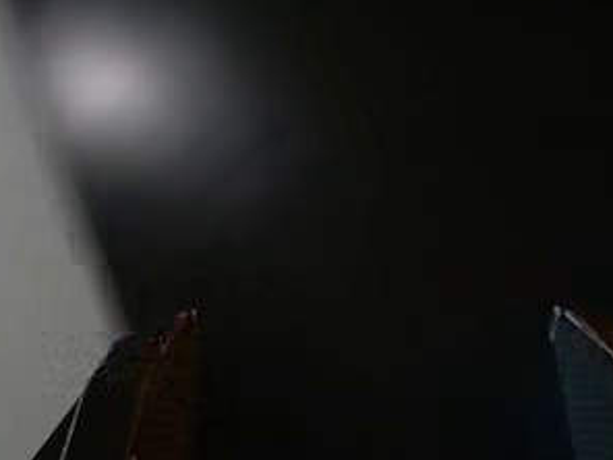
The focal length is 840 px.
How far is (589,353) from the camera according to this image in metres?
0.098

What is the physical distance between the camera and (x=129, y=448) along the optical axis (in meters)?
0.079

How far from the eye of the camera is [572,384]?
0.105 m

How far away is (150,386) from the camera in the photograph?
8.9 centimetres

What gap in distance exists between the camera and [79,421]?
0.277ft
